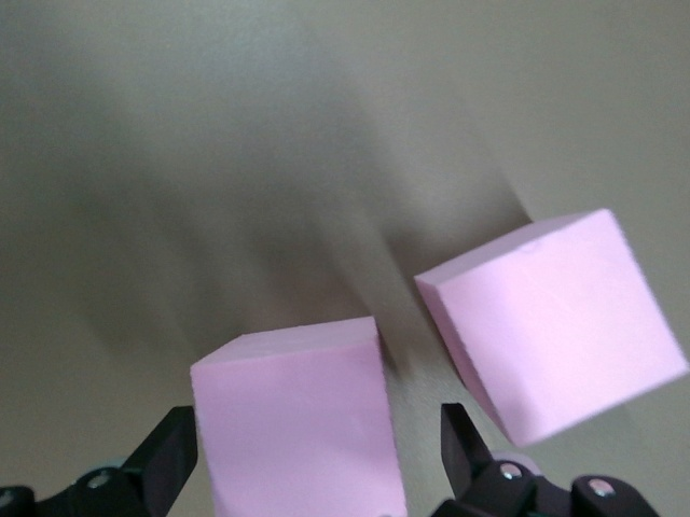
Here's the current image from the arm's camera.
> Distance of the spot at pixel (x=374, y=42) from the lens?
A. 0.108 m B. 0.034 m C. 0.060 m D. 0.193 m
D
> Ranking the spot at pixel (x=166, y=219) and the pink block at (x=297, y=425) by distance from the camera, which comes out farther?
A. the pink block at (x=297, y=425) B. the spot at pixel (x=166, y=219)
B
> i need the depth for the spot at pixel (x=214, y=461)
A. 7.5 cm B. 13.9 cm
B
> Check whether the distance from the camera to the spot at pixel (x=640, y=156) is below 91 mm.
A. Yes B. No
B
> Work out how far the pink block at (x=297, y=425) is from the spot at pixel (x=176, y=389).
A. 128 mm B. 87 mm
B
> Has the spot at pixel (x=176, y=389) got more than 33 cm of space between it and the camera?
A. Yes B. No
B
